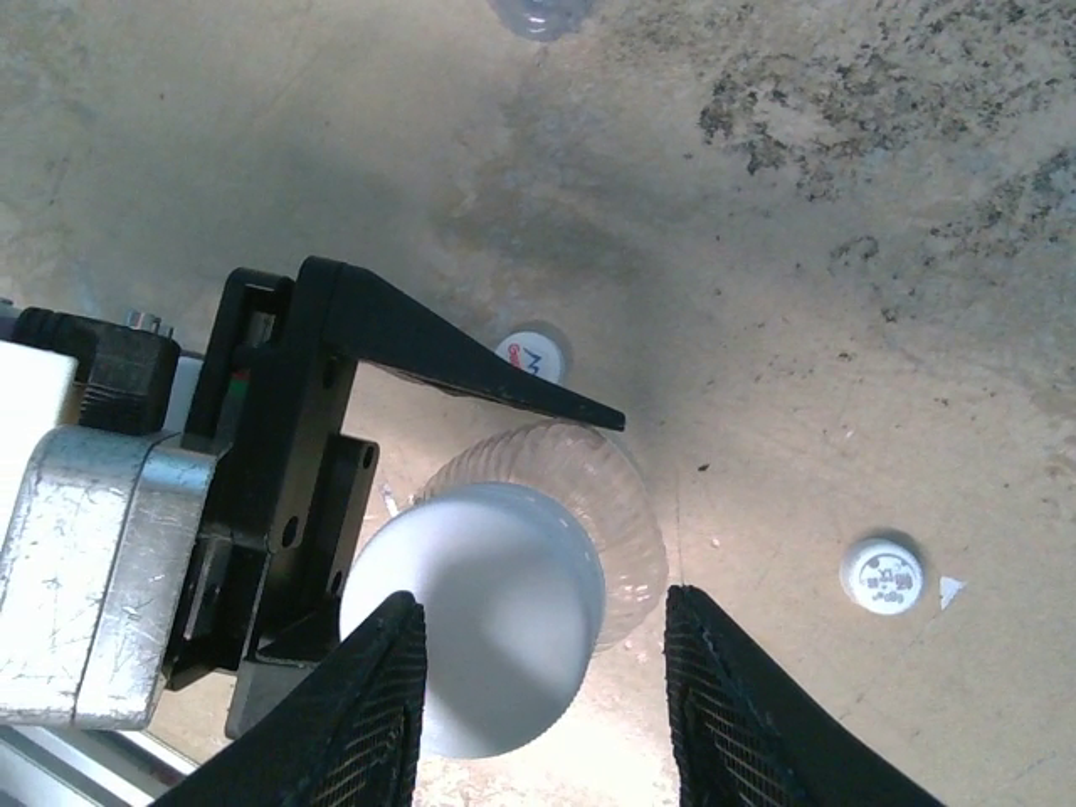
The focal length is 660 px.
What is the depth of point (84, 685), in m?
0.092
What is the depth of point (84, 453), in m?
0.092
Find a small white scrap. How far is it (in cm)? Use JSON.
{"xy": [950, 587], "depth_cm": 27.7}
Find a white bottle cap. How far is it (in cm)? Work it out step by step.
Position in the image: (528, 352)
Edge pixels: (506, 340), (564, 366)
Span in pixels = sqrt((564 - 506)^2 + (366 - 340)^2) = 64 px
Real span: about 2.9 cm
Depth = focal length * real span / span in pixels = 660 * 2.9 / 64 = 29.9 cm
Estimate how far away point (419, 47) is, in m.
0.326
